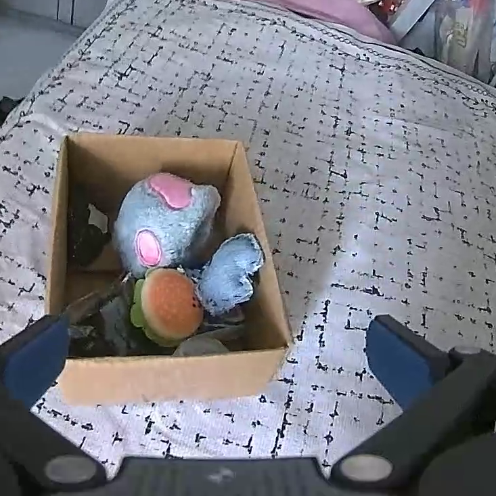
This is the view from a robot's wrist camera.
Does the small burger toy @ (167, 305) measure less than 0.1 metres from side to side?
yes
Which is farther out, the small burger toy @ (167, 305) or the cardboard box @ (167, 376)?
Looks like the small burger toy.
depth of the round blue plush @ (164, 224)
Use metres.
The depth is 0.384 metres.
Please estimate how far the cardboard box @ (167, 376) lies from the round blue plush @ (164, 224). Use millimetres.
About 121 millimetres apart.
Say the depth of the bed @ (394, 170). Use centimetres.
Around 60.2 centimetres.
